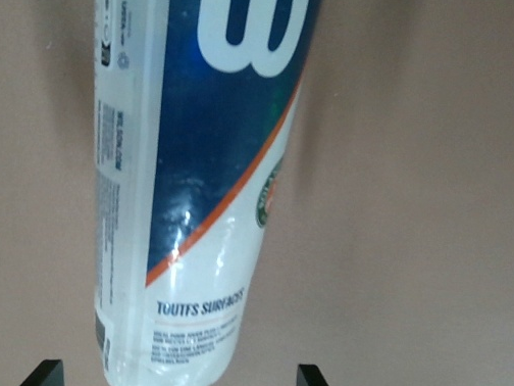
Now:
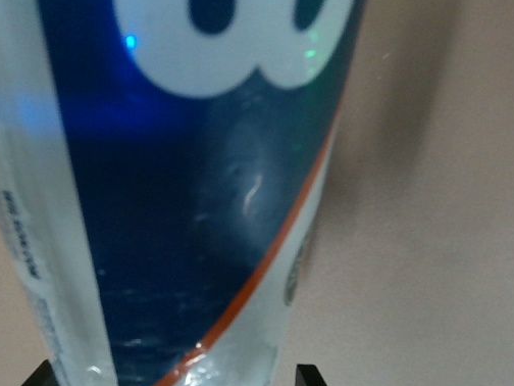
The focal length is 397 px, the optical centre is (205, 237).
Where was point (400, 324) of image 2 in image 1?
[342, 300]
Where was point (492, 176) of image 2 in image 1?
[400, 182]
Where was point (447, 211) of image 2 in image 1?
[372, 206]
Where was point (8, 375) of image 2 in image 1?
[25, 319]
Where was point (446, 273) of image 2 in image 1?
[374, 257]
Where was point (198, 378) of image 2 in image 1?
[201, 254]
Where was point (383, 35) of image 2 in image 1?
[328, 79]
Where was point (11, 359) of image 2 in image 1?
[32, 303]
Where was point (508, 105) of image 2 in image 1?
[405, 133]
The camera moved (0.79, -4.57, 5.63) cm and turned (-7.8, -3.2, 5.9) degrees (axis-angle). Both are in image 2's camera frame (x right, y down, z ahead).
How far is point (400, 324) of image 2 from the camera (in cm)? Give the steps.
Match in image 1: (342, 300)
Lens distortion: small
With the camera's turn undone = (342, 300) rotated by (7.8, 3.2, -5.9) degrees = (369, 231)
Shift in y = 231 − 324 = -93 px
Pixels from centre = 231 − 237 = -6 px
Depth = (focal length × move down − pixels from centre × move ahead) ÷ shift = (397 × (-4.57) − (-6) × 5.63) ÷ (-93) = (-1814.29 − (-33.78)) ÷ (-93) = -1780.51 ÷ (-93) = 19.1 cm
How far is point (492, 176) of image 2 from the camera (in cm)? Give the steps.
Match in image 1: (400, 182)
Lens distortion: small
With the camera's turn undone = (400, 182) rotated by (7.8, 3.2, -5.9) degrees = (425, 100)
Shift in y = 100 − 176 = -76 px
Pixels from centre = 100 − 237 = -137 px
Depth = (focal length × move down − pixels from centre × move ahead) ÷ shift = (397 × (-4.57) − (-137) × 5.63) ÷ (-76) = (-1814.29 − (-771.31)) ÷ (-76) = -1042.98 ÷ (-76) = 13.7 cm
